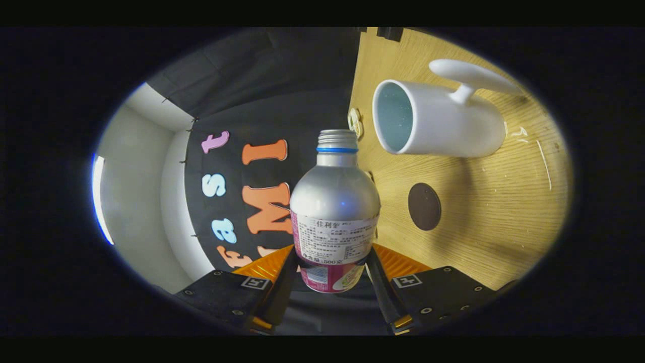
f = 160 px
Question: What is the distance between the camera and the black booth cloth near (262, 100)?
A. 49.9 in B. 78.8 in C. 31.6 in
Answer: C

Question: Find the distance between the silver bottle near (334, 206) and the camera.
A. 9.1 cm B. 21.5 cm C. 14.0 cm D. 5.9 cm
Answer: A

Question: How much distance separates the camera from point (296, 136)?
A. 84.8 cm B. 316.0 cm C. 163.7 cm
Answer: A

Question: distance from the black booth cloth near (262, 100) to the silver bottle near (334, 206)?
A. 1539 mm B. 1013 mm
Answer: B

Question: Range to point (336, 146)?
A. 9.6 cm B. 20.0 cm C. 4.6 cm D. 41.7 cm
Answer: A

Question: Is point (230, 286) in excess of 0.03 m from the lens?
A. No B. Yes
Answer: B

